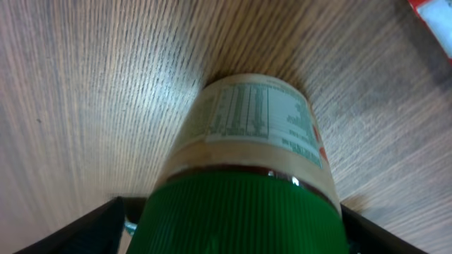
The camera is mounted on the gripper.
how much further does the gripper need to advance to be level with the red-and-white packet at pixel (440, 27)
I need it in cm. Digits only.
1.7
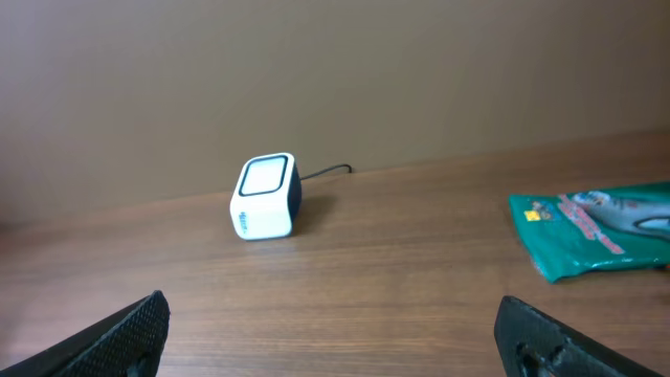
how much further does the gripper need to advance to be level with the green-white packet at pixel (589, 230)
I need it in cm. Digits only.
22.5
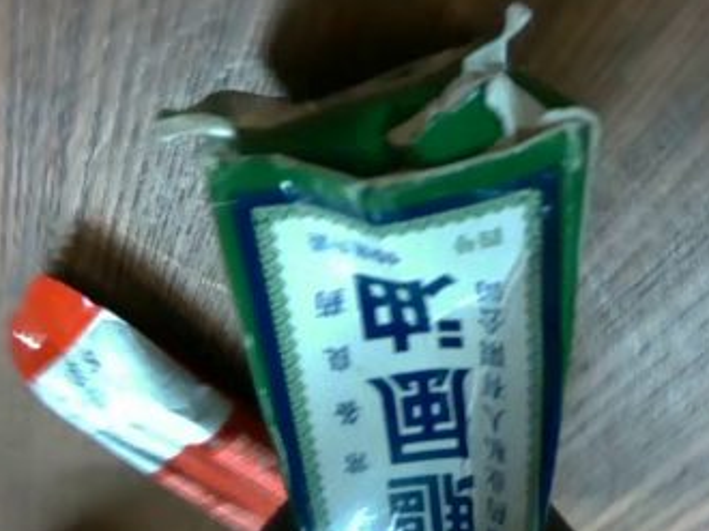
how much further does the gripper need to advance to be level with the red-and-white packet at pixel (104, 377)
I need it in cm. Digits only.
1.6
